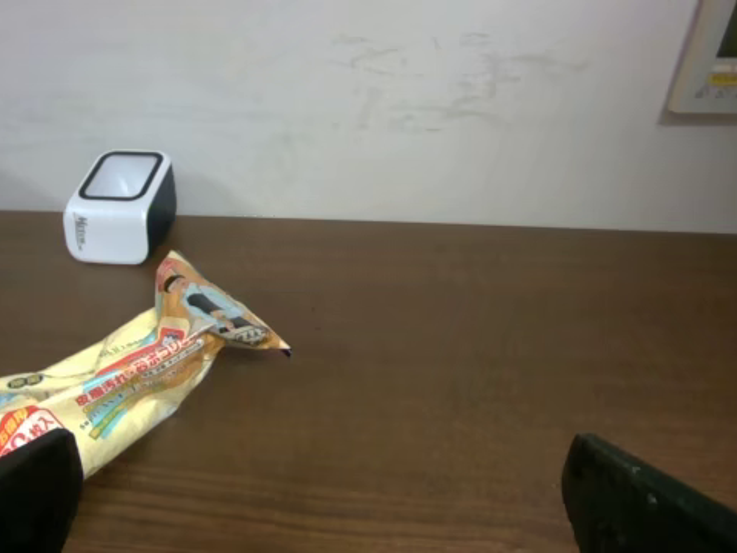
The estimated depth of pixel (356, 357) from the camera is 39.2cm.
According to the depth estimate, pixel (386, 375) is 37.6cm from the camera.
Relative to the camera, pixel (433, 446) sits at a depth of 32.1cm.
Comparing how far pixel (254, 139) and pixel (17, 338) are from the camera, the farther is pixel (254, 139).
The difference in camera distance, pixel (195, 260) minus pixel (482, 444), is 19.0cm.
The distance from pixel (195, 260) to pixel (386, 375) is 25.7cm.
